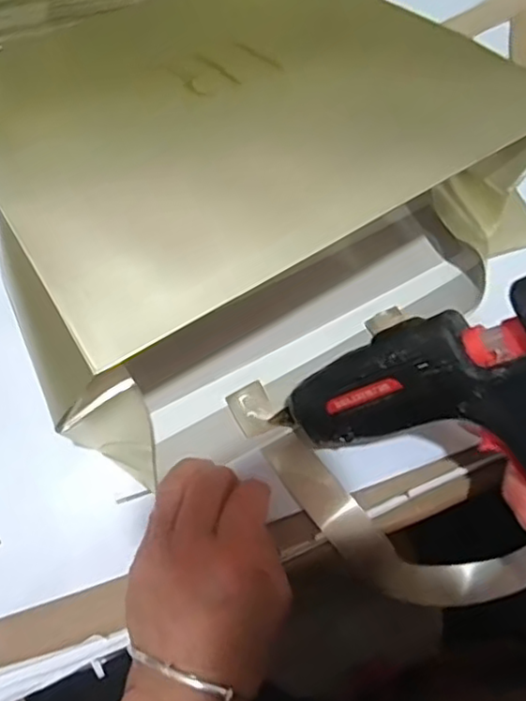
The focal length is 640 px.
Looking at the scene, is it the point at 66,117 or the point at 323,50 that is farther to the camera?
the point at 66,117

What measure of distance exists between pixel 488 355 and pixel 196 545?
167 mm

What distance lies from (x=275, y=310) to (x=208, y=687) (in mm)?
243

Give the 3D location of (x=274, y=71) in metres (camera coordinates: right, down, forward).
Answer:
(0.006, -0.169, 0.379)

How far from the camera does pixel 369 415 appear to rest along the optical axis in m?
0.351

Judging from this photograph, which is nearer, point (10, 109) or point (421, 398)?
point (421, 398)

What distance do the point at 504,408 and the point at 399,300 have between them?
14.4 cm

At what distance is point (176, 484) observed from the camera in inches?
13.45

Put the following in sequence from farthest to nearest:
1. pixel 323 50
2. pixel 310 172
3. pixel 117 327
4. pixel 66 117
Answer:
pixel 66 117
pixel 323 50
pixel 310 172
pixel 117 327

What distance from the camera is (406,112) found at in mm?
374

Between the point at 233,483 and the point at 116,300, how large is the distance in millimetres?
121

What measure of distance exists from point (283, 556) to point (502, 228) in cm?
27.1

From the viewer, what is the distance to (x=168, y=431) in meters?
0.400

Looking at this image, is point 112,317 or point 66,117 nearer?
point 112,317

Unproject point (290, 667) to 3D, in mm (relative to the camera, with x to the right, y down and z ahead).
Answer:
(28, 383, 806)

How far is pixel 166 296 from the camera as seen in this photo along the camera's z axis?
319 millimetres

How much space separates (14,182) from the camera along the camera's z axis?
0.369m

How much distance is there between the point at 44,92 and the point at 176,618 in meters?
0.387

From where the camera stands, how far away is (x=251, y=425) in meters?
0.405

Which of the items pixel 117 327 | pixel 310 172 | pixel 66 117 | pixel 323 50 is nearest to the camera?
pixel 117 327

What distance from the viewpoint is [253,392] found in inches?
16.32

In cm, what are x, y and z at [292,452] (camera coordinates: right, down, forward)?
(1.6, 6.1, 39.5)

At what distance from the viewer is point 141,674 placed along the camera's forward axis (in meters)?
0.321
